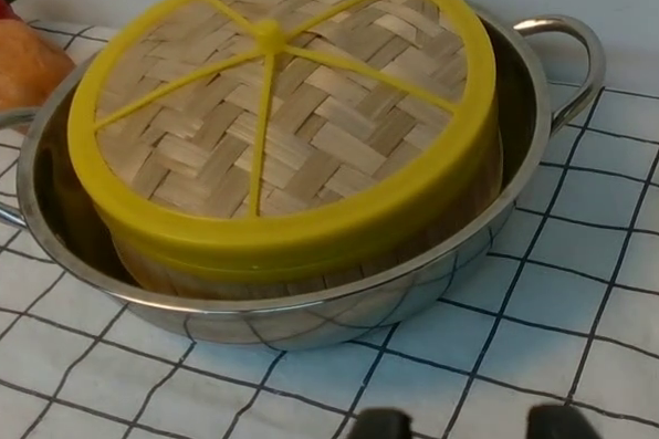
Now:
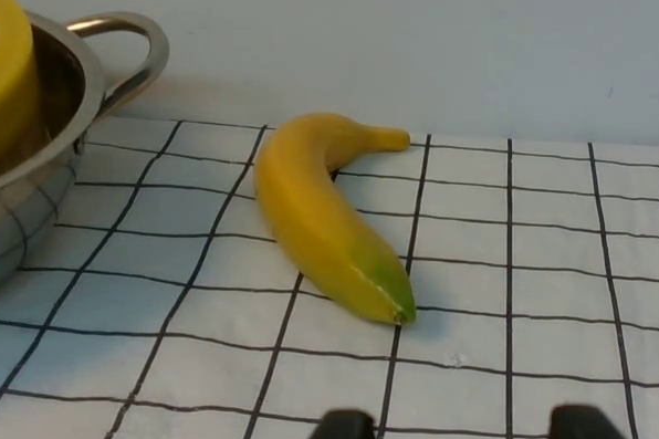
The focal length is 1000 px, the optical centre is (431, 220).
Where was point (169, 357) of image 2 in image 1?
[598, 360]
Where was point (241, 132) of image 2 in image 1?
[656, 104]
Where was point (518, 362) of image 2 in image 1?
out of view
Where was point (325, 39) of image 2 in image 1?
out of view
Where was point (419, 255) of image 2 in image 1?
out of view
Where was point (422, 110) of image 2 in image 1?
out of view
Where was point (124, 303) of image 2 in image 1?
[559, 298]
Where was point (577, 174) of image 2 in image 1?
out of view
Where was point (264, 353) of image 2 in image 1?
out of view
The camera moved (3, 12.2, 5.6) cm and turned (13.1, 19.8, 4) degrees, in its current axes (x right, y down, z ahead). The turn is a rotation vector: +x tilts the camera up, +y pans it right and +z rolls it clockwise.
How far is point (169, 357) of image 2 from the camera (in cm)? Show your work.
In image 1: (598, 360)
Lens distortion: small
With the camera's turn undone = (598, 360) rotated by (-13.1, -19.8, -4) degrees = (266, 607)
Parallax in y = 607 - 357 = 250 px
Pixels from centre = 607 - 220 = 387 px
Depth = (focal length · move down - pixels from centre · move ahead) / parallax = (1000 · 12.2 - 387 · 5.6) / 250 = (12200 - 2167.2) / 250 = 10032.8 / 250 = 40.1 cm
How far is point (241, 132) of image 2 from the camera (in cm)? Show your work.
In image 1: (656, 104)
Lens distortion: small
With the camera's turn undone = (656, 104) rotated by (-13.1, -19.8, -4) degrees = (304, 333)
Parallax in y = 333 - 132 = 201 px
Pixels from centre = 333 - 220 = 113 px
Depth = (focal length · move down - pixels from centre · move ahead) / parallax = (1000 · 12.2 - 113 · 5.6) / 201 = (12200 - 632.8) / 201 = 11567.2 / 201 = 57.5 cm
